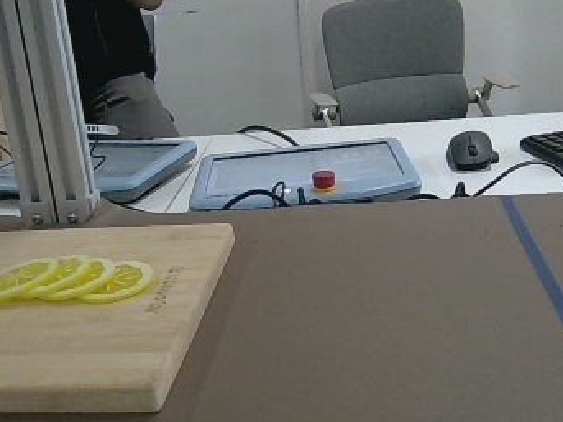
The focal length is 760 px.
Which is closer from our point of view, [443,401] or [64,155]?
[443,401]

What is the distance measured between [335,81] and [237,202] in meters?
1.447

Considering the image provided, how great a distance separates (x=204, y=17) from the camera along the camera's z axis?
252.7cm

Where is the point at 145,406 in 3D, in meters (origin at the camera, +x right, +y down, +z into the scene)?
(-0.074, 0.106, 0.411)

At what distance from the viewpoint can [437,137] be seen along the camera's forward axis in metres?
1.250

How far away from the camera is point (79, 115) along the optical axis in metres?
0.669

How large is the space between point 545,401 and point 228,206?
0.593 meters

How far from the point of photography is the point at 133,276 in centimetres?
53.3

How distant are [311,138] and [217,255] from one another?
28.52 inches

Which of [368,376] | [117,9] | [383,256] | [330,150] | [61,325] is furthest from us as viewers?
[117,9]

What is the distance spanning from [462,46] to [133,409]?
2.126 meters

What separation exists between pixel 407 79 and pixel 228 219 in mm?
1755

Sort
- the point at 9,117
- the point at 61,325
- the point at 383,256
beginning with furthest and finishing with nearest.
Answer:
the point at 9,117 > the point at 383,256 > the point at 61,325

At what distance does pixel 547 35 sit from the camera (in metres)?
2.495

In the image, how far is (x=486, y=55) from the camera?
2528 mm

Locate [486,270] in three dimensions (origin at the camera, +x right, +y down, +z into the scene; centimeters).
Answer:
(14.7, 4.2, 54.3)

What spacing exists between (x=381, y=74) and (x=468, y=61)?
1.255 ft

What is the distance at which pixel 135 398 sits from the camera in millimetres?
410

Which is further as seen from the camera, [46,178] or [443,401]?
[46,178]

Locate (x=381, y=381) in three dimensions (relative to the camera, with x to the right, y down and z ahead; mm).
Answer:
(56, 95, 423)

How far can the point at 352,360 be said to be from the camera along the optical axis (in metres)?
0.446

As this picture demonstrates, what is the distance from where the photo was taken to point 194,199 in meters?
0.974

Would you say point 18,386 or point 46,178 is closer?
point 18,386
